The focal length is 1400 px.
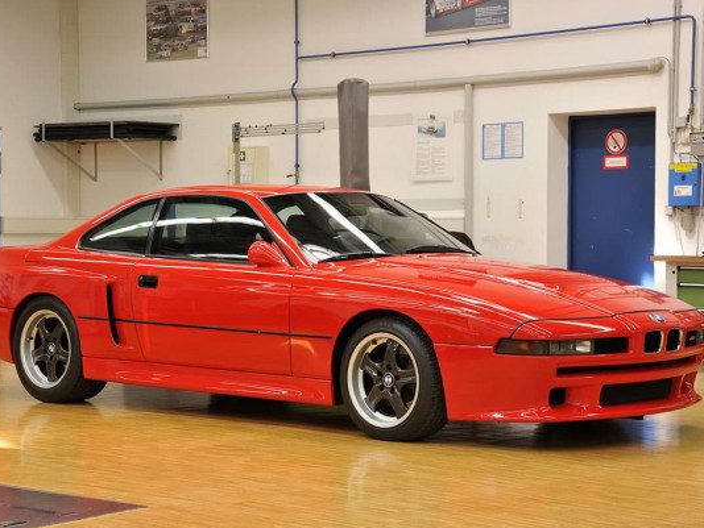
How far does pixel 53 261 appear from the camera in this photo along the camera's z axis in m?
8.22

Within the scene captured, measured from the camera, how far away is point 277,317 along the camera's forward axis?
706cm

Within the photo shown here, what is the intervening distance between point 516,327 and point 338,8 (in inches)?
328

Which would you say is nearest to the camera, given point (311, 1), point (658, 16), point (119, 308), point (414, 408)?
point (414, 408)

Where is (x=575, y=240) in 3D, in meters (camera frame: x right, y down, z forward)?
(2.08, -0.22, 13.04)

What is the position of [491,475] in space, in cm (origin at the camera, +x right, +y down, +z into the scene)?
(58, 89, 585)

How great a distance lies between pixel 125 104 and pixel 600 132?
5.68m

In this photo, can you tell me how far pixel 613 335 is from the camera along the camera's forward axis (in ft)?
20.8

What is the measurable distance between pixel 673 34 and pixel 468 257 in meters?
5.08

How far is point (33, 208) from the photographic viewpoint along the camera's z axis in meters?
15.7

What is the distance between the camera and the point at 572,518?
494 centimetres

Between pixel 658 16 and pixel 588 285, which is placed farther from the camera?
pixel 658 16

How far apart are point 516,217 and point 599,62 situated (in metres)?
1.63

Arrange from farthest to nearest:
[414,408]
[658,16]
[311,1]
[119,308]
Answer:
[311,1] > [658,16] > [119,308] > [414,408]

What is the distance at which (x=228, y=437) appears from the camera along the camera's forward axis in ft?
22.9

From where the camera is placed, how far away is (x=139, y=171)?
15.7 metres

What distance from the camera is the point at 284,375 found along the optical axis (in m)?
7.10

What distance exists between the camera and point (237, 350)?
23.8 ft

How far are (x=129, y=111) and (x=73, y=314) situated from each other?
26.2ft

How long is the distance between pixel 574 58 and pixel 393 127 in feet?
6.68

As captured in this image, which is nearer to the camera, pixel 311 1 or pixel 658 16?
pixel 658 16

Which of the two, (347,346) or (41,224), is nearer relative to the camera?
(347,346)

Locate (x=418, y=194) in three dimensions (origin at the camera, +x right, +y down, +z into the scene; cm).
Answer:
(64, -67, 1351)
